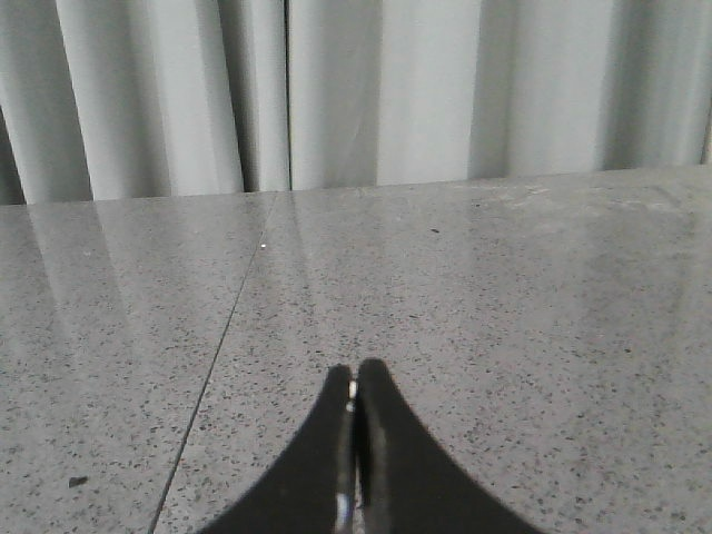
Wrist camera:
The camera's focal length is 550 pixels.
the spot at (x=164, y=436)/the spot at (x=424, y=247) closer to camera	spot at (x=164, y=436)
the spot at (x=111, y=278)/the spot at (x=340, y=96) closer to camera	spot at (x=111, y=278)
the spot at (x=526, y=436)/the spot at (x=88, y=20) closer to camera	spot at (x=526, y=436)
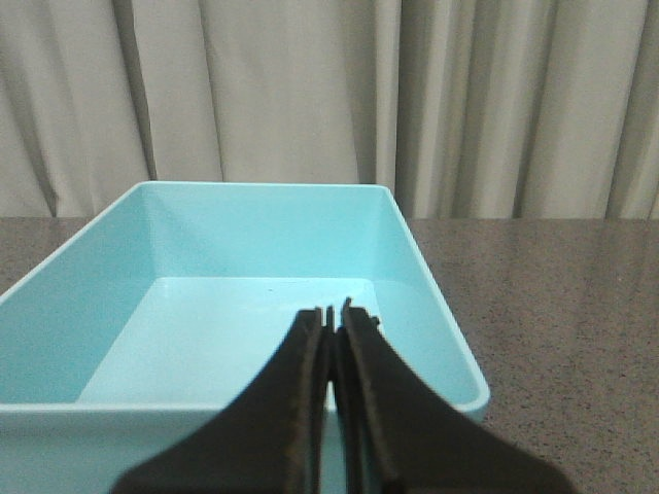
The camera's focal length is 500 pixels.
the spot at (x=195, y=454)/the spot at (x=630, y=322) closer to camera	spot at (x=195, y=454)
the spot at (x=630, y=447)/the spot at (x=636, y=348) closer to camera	spot at (x=630, y=447)
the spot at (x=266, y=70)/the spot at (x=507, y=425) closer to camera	spot at (x=507, y=425)
